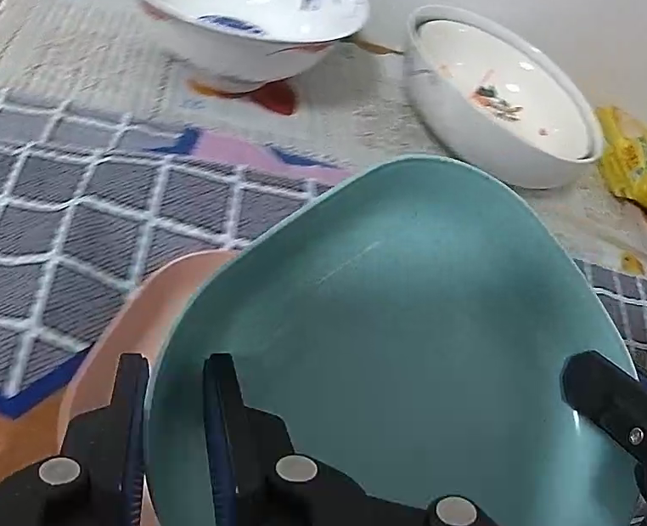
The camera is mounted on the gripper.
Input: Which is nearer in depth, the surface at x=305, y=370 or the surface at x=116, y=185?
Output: the surface at x=305, y=370
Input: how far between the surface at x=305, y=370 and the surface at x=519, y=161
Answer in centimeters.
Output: 28.3 centimeters
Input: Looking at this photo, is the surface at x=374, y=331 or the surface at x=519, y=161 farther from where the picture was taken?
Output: the surface at x=519, y=161
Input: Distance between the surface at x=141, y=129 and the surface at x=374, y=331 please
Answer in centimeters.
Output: 22.2 centimeters
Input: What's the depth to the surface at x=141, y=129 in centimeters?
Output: 30.4 centimeters
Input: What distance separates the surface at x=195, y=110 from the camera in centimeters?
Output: 34.0 centimeters
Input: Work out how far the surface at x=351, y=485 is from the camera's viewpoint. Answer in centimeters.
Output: 8.2 centimeters
